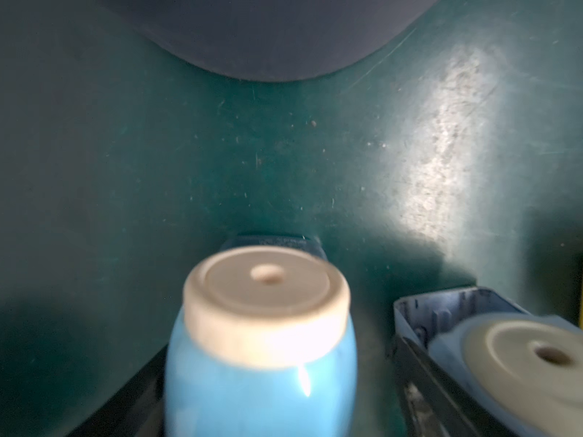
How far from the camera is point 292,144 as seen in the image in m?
0.124

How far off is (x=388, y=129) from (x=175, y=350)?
0.124 meters

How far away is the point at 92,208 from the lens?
0.127 m

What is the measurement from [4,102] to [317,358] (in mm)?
175

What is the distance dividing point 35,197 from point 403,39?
197 mm

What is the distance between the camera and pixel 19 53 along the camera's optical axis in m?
0.111

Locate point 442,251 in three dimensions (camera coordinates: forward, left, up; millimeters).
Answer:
(139, -85, -17)

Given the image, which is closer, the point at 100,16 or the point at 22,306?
the point at 100,16

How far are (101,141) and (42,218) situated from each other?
2.00 inches

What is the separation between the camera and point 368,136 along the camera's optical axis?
0.124 meters

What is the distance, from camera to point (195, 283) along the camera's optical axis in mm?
70

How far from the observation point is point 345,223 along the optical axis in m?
0.134

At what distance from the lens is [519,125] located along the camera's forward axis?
12.5 centimetres

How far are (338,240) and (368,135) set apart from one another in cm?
5.4

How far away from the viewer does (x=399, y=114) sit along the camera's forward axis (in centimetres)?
12.2

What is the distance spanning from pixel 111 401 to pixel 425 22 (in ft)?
0.574

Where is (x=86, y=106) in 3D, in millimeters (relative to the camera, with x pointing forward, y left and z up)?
(117, 99, 51)

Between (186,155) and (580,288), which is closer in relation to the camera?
(186,155)

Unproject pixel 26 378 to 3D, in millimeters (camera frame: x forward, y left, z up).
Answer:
(148, 158, -89)

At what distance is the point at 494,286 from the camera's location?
0.144 meters

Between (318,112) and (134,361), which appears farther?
(134,361)
